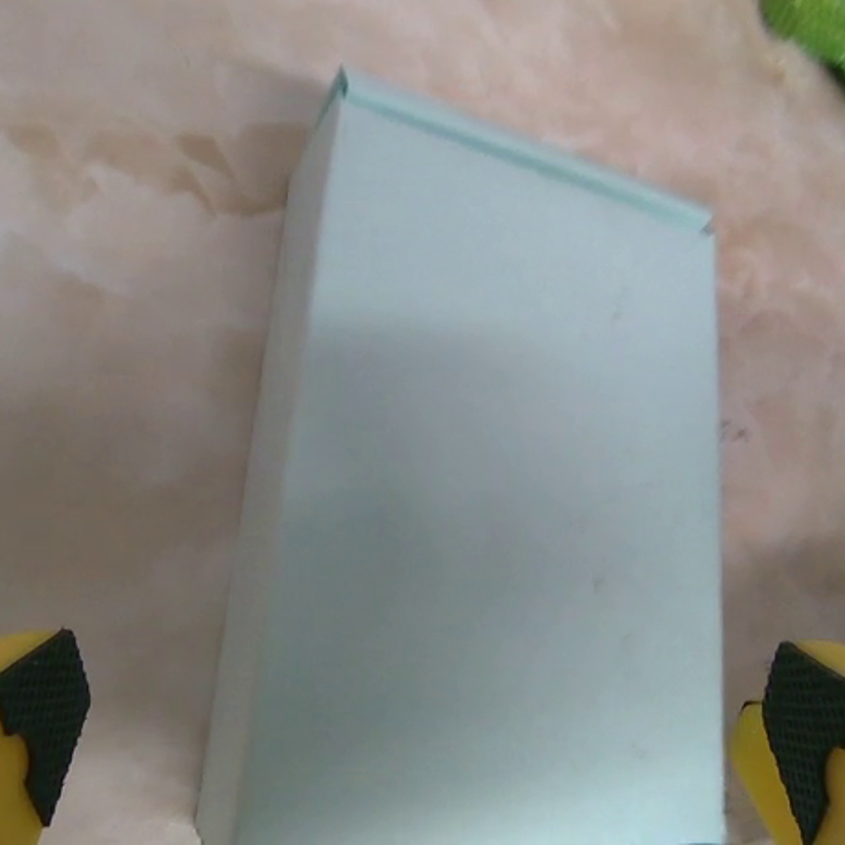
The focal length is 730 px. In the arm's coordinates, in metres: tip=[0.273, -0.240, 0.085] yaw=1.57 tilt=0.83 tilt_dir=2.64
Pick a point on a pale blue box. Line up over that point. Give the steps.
Pale blue box: pixel (475, 637)
Spot straight below the gripper: (332, 654)
Gap right in the picture ≈ 0.027 m
Gap up in the picture ≈ 0.002 m
Picture right, in the arm's axes = (cos(yaw), sin(yaw)) = (cos(1.57), sin(1.57)) = (0.001, 1.000)
Picture up, in the arm's axes = (-sin(yaw), cos(yaw)) = (-1.000, 0.001)
Move = gap right × picture right + gap up × picture up = 0.027 × (0.001, 1.000) + 0.002 × (-1.000, 0.001) = (-0.002, 0.027) m
Goal = tip + move = (0.273, -0.240) + (-0.002, 0.027) = (0.271, -0.213) m
Length of the move = √((-0.002)² + 0.027²) = 0.027 m
Lined up before moving (within 0.02 m)? 0.027 ≥ 0.02, so no
